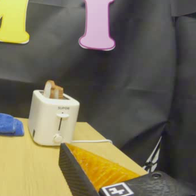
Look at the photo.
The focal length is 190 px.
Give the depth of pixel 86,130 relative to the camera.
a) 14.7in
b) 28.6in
b) 28.6in
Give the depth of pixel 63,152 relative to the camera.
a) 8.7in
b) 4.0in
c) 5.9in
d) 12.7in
c) 5.9in
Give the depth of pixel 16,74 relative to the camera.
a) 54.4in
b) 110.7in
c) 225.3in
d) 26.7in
d) 26.7in
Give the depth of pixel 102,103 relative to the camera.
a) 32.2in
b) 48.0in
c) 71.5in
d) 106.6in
a) 32.2in
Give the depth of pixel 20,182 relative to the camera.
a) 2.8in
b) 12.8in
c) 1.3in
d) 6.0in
b) 12.8in
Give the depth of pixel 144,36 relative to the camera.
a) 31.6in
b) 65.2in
a) 31.6in
